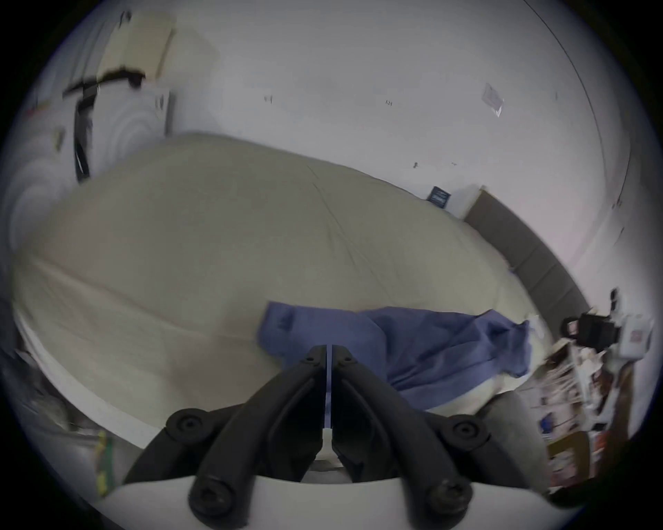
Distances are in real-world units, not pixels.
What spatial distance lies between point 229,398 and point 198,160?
0.68 metres

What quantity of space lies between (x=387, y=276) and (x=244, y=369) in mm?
304

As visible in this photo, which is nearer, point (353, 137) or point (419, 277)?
point (419, 277)

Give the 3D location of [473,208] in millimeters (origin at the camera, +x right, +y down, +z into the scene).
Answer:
(1065, -429, 1189)

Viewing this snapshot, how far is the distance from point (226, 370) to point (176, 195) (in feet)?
1.28

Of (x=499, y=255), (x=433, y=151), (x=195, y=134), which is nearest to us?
(x=195, y=134)

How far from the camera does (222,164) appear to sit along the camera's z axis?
19.90 inches

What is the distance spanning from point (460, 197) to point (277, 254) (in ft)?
5.02

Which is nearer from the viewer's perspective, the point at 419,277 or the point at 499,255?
the point at 419,277

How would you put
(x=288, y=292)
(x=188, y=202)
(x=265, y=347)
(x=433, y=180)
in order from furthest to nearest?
(x=433, y=180) > (x=188, y=202) > (x=288, y=292) > (x=265, y=347)

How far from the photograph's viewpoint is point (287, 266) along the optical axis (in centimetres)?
30.4

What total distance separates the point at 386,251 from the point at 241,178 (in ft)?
1.42

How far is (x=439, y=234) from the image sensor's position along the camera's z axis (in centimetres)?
72.7

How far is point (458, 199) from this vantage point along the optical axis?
4.164 feet

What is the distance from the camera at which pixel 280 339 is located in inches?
7.99

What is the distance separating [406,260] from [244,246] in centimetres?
36.1

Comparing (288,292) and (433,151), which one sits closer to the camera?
(288,292)

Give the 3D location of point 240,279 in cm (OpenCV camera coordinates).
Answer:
(-12.6, 1.9, 25.3)

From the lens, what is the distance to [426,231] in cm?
67.7

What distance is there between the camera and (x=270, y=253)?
0.31 meters

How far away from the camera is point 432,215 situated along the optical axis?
0.92 meters

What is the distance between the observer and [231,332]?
19.6 cm

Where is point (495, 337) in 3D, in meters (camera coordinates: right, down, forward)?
(0.365, 0.162, 0.319)
